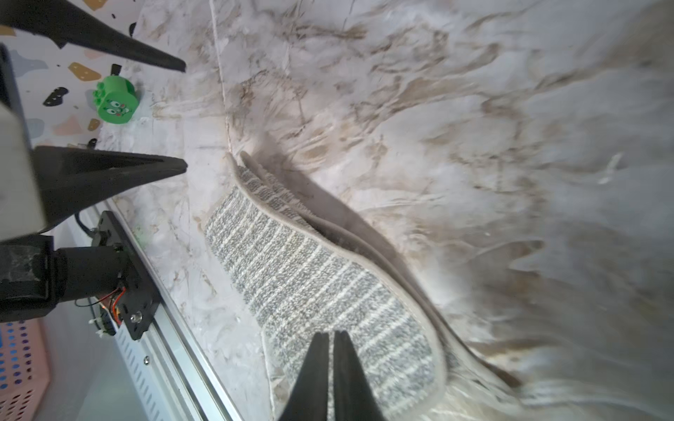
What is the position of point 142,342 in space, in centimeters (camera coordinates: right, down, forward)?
(-24.3, 16.0, 30.3)

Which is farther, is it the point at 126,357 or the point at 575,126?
the point at 126,357

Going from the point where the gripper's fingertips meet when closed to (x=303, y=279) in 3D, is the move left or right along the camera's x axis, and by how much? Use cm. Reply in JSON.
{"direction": "left", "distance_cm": 2.3}

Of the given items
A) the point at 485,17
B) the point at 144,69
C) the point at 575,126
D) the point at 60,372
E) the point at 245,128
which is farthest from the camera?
the point at 60,372

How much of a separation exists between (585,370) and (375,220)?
132 millimetres

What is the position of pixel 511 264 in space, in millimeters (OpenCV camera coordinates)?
(105, 30, 137)

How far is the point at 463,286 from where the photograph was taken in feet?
0.48

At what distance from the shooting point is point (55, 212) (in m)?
0.11

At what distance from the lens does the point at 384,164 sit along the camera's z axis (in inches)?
6.98

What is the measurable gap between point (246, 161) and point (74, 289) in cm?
27.2

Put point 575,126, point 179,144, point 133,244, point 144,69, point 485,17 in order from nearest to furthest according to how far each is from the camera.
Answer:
point 575,126
point 485,17
point 179,144
point 133,244
point 144,69

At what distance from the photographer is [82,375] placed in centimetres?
37.8

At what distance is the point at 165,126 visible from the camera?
1.071 feet

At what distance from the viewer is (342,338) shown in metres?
0.09

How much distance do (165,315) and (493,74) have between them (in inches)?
15.55

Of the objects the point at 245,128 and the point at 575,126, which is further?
the point at 245,128

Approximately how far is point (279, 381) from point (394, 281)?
13.6 cm

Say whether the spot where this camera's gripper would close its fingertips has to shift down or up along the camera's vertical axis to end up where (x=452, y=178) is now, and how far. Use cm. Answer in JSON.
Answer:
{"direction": "up", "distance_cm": 7.0}

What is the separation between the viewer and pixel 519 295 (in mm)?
134

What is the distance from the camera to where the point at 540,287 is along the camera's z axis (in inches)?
5.13

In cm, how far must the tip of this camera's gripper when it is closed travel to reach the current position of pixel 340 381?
2.7

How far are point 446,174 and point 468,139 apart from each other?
24 millimetres

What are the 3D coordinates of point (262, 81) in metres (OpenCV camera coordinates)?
(-0.072, -0.124, 0.245)

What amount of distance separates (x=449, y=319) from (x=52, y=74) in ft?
2.23

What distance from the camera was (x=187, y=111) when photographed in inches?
12.02

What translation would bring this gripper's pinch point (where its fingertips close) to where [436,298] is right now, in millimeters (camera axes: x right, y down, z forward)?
(68, 4, 59)
